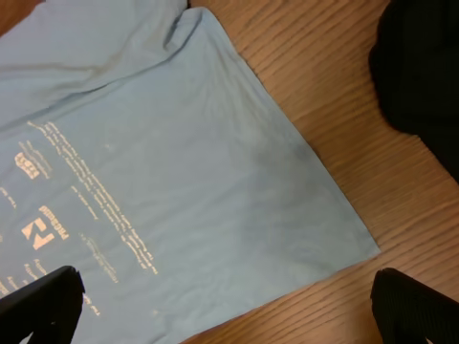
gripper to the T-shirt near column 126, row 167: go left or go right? left
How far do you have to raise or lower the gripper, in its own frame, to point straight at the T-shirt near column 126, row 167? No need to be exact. down 9 centimetres
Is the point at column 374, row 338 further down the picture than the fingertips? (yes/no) yes
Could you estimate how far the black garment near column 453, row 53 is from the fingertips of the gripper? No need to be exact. 28 centimetres
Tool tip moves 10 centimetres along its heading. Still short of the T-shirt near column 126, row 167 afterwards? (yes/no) yes
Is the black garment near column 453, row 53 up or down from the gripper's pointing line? up
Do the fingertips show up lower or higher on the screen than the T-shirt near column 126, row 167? lower
